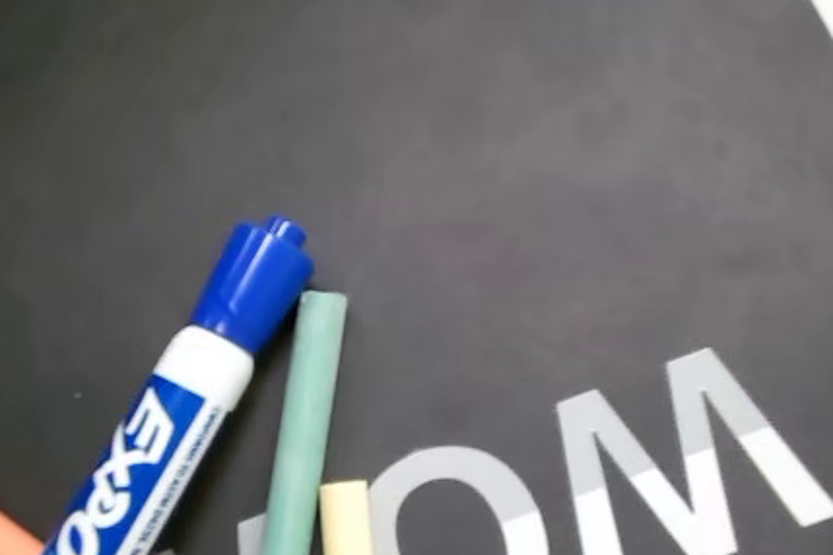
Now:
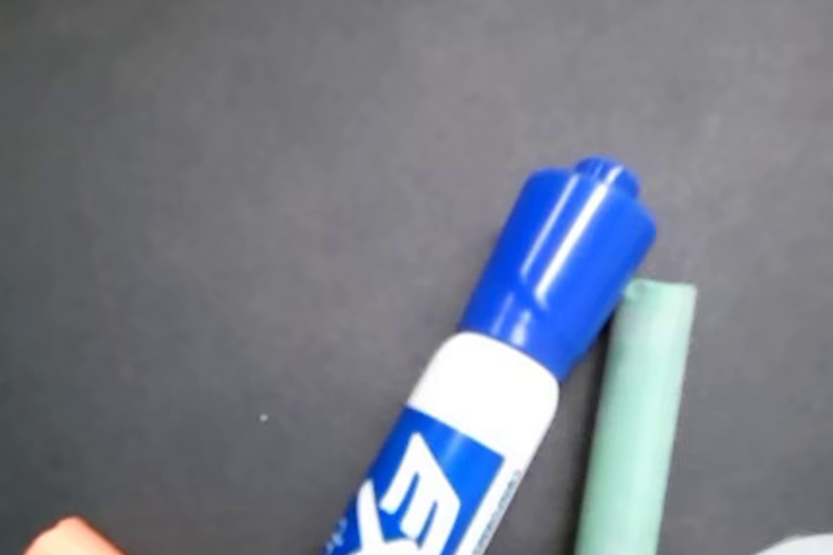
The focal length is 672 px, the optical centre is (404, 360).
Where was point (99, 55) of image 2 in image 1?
out of view
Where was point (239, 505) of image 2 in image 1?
[60, 454]
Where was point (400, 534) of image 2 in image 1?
[135, 446]
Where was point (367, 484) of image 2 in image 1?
[122, 420]
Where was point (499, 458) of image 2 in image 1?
[202, 400]
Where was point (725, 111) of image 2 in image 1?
[374, 185]
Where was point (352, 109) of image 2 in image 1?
[138, 184]
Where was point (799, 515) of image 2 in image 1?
[419, 437]
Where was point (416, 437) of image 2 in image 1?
[150, 388]
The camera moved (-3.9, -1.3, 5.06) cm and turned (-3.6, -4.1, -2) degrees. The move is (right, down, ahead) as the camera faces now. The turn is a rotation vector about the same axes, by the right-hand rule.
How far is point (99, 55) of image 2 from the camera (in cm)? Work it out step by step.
Same point in image 1: out of view, so can't triangulate
Depth ≈ 10.8 cm
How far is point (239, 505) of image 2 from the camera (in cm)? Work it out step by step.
Same point in image 1: (60, 454)
Lens distortion: small
Without the rotation = (60, 454) rotated by (3.6, 4.1, 2) degrees = (118, 398)
Parallax in x = 118 - 239 = -121 px
Pixels from centre = 118 - 404 = -286 px
Depth = (focal length · move right - pixels from centre · move ahead) / parallax = (672 · (-3.9) - (-286) · 5.06) / (-121) = (-2620.8 - (-1447.16)) / (-121) = -1173.64 / (-121) = 9.7 cm
